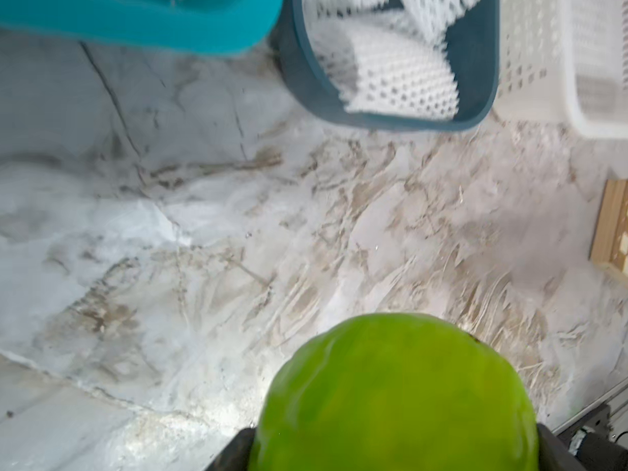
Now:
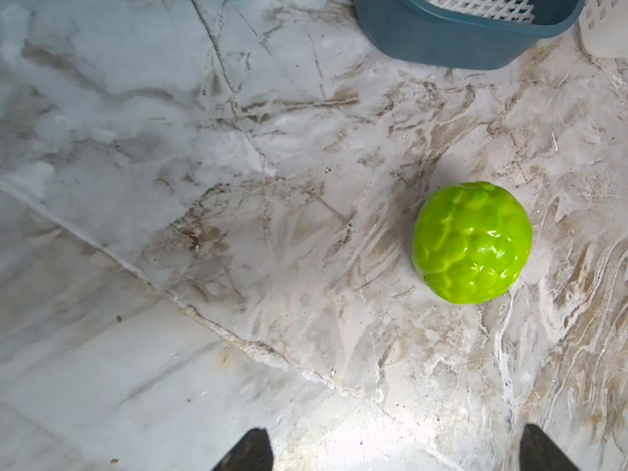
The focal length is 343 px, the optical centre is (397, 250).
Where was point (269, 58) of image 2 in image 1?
[182, 115]
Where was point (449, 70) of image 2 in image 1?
[373, 130]
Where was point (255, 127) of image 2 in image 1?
[167, 194]
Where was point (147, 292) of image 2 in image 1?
[44, 382]
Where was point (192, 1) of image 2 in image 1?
[83, 46]
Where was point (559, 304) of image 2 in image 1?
hidden
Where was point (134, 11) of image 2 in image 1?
[0, 55]
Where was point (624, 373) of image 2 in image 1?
hidden
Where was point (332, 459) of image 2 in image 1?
out of view
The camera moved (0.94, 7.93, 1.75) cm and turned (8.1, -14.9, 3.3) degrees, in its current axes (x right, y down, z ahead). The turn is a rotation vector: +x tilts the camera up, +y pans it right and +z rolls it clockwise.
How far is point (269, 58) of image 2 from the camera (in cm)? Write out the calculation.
In image 1: (182, 115)
Lens distortion: small, but non-square pixels can throw off triangulation
Depth ≈ 22.4 cm
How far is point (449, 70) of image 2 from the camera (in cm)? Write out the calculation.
In image 1: (373, 130)
Lens distortion: small, but non-square pixels can throw off triangulation
Depth ≈ 27.3 cm
